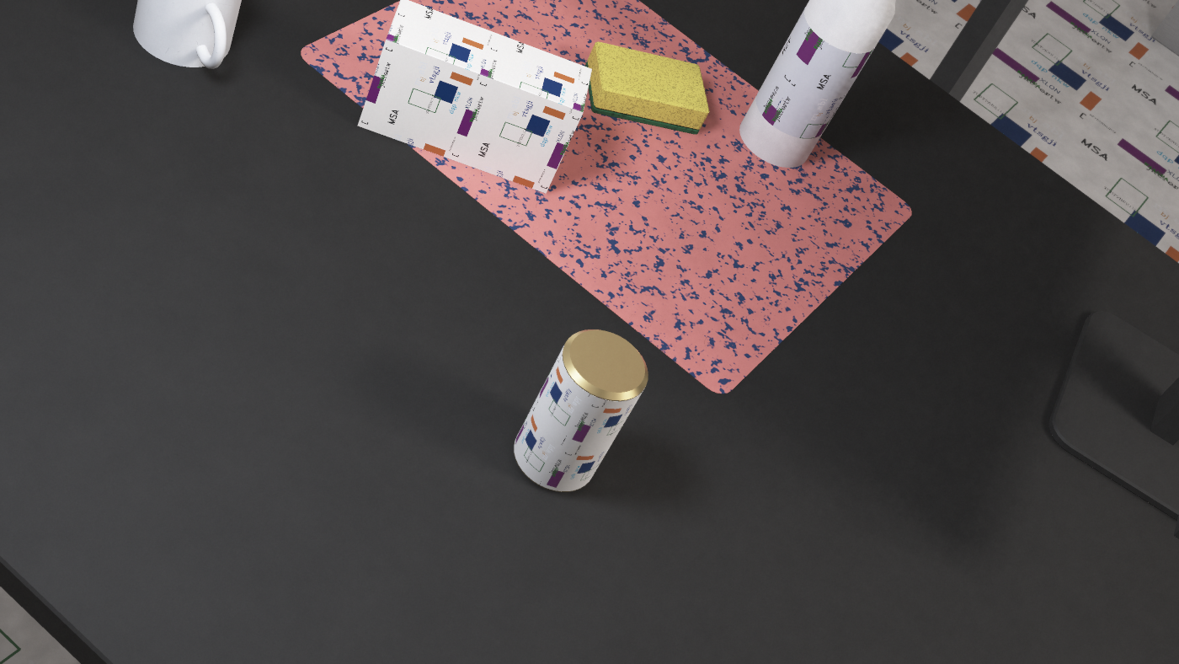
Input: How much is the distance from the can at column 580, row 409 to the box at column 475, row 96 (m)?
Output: 0.35 m.
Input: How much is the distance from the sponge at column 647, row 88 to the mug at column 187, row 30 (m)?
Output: 0.44 m.
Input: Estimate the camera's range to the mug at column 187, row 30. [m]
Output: 1.34 m.
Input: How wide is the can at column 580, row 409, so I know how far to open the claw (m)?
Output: 0.06 m.
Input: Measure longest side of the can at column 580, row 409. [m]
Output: 0.13 m.
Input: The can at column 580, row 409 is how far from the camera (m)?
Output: 1.13 m.
